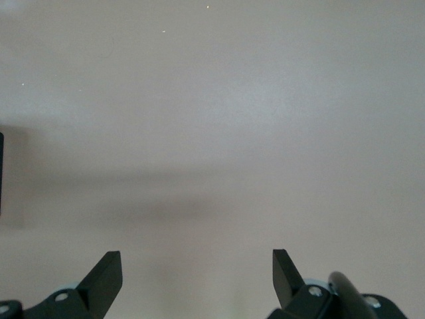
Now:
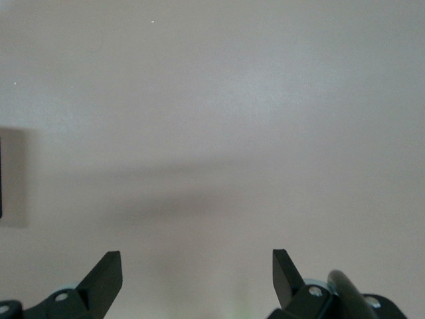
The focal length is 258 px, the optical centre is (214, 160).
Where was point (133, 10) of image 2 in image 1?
[144, 19]
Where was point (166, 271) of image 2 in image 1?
[164, 277]
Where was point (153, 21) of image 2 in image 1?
[163, 30]
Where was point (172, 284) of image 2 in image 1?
[169, 291]
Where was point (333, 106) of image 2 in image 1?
[335, 120]
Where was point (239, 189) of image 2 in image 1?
[240, 197]
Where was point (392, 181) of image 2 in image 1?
[388, 195]
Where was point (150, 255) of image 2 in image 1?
[149, 261]
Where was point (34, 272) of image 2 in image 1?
[29, 274]
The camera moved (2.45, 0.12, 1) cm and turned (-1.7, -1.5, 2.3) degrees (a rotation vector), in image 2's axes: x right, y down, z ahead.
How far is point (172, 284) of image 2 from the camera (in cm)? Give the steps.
Match in image 1: (169, 291)
Lens distortion: small
Without the rotation = (169, 291) rotated by (1.7, 1.5, -2.3) degrees = (182, 283)
Parallax in x = 182 - 172 = 10 px
Pixels from centre = 182 - 214 = -32 px
Depth = (focal length · move right - pixels from centre · move ahead) / parallax = (258 · 2.45 - (-32) · 1) / 10 = (632.1 - (-32)) / 10 = 664.1 / 10 = 66.4 cm
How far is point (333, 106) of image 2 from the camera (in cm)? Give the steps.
Match in image 1: (335, 120)
Lens distortion: small
Without the rotation = (335, 120) rotated by (1.7, 1.5, -2.3) degrees = (342, 107)
Parallax in x = 342 - 333 = 9 px, too small to triangulate
Depth ≈ 57.4 cm
